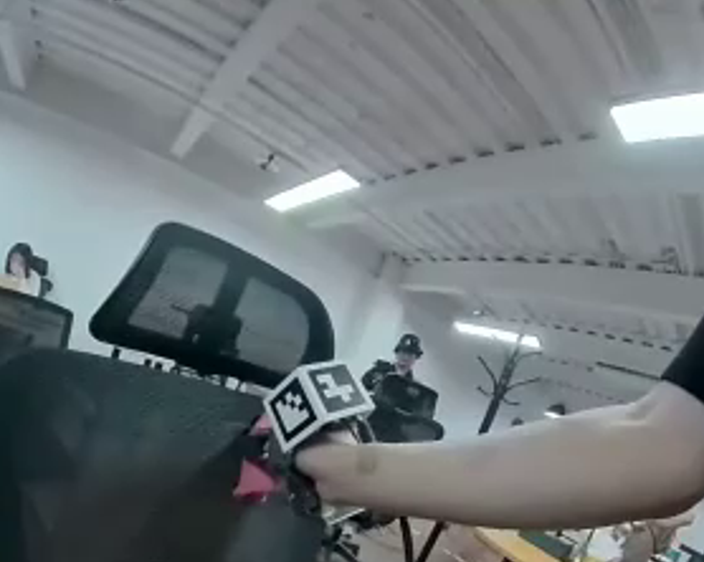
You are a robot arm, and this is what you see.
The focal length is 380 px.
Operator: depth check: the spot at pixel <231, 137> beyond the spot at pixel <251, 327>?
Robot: Yes
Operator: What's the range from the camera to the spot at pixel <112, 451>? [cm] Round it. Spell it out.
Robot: Thirty-one centimetres
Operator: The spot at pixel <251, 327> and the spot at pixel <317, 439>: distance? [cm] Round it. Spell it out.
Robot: Twenty centimetres
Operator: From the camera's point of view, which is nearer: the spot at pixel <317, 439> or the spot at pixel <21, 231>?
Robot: The spot at pixel <317, 439>
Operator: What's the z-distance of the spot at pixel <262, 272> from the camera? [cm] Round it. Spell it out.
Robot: Fifty-one centimetres
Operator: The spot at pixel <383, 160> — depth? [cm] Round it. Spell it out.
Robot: Three hundred forty-three centimetres
